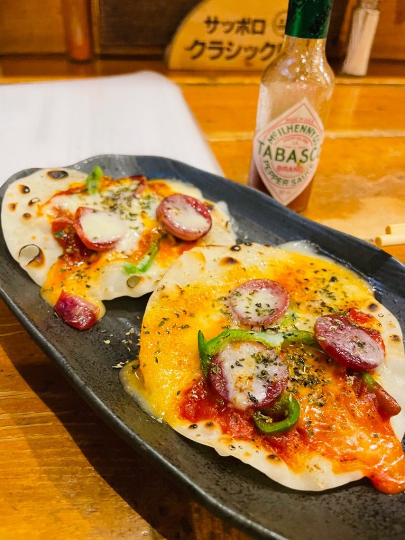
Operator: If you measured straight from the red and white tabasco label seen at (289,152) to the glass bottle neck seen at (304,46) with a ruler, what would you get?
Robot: roughly 0.051 m
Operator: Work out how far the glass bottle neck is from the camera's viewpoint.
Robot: roughly 0.321 m
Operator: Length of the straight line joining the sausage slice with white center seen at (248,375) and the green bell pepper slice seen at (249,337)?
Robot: roughly 0.016 m
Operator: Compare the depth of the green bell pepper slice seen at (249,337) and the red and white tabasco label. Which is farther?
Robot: the red and white tabasco label
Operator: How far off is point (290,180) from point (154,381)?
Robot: roughly 0.144 m
